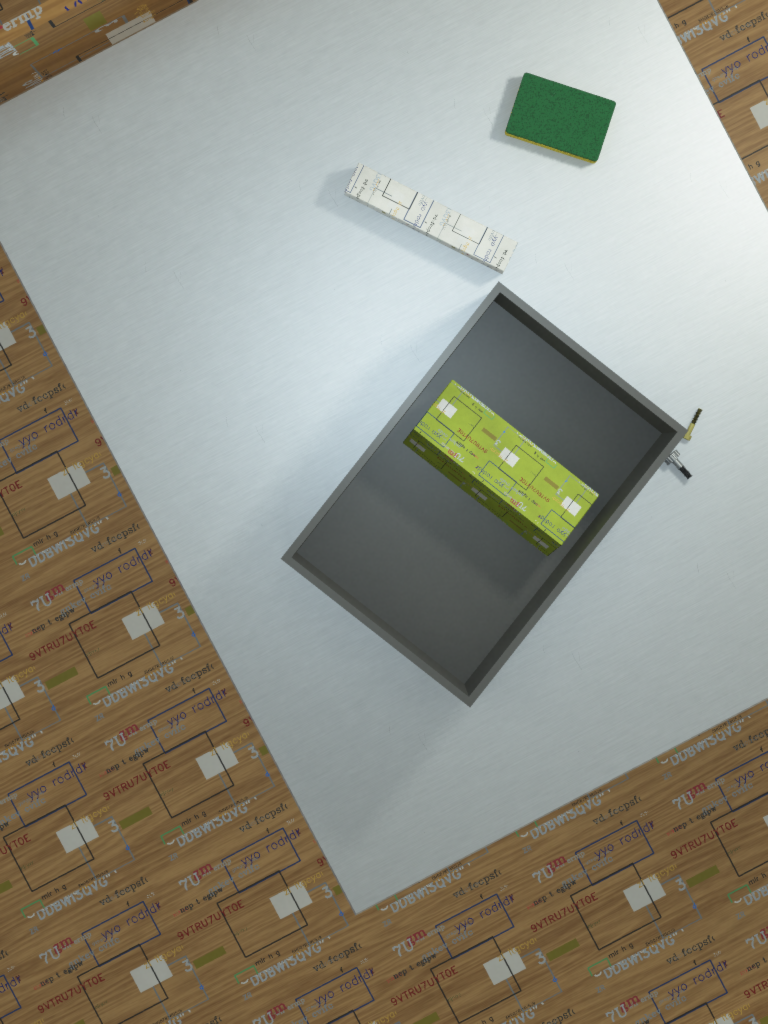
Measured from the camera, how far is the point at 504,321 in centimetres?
309.8

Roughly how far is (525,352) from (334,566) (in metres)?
0.326

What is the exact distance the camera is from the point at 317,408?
3.103m

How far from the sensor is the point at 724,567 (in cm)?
310.6

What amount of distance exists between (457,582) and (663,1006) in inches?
38.15

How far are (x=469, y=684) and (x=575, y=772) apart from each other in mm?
177

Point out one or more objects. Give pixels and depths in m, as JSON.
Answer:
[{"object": "sponge", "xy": [560, 118], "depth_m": 3.067}, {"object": "bolt", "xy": [677, 463], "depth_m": 3.091}]

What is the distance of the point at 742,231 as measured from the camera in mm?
3099

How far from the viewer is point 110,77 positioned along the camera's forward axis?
121.88 inches

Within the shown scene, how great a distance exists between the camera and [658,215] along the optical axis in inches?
121.99

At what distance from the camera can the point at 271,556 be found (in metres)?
3.107

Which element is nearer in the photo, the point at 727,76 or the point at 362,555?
the point at 362,555

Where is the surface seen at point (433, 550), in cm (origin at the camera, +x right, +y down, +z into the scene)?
(5.6, 4.4, 310.3)

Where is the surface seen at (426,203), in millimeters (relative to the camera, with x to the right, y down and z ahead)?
(48, -346, 3055)

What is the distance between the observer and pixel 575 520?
9.922 feet

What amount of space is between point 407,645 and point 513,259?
18.23 inches

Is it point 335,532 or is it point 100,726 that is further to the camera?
point 100,726

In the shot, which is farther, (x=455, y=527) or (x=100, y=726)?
(x=100, y=726)
